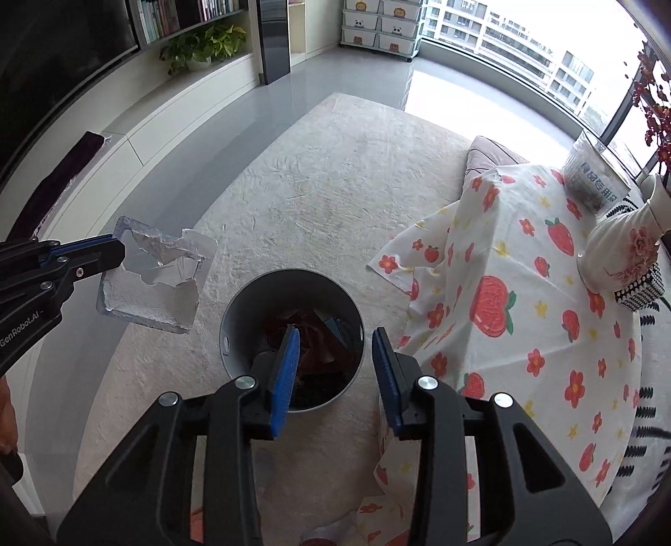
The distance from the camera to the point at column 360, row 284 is 71.0 centimeters.
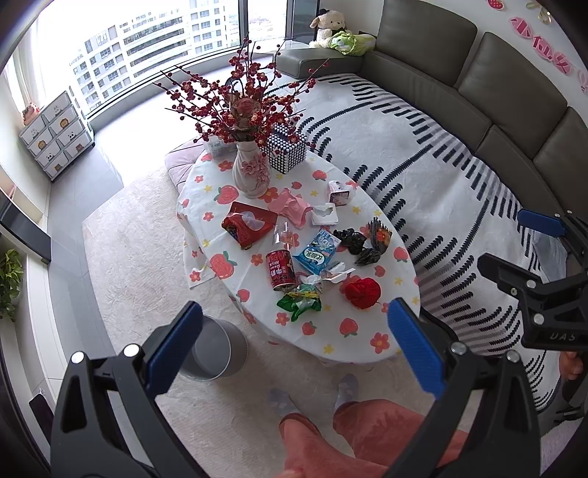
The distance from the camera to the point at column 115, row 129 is 158.2 centimeters.
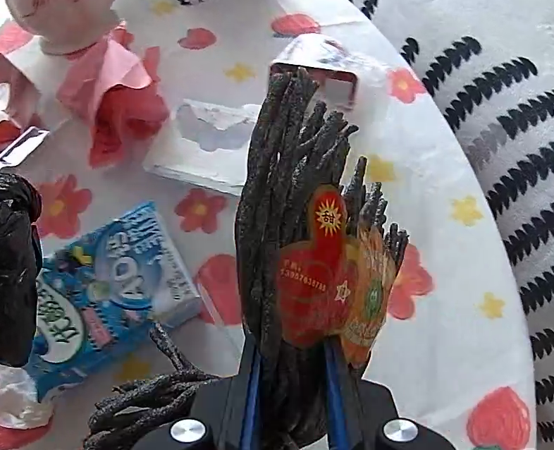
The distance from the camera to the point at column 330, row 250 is 11.7 centimeters.
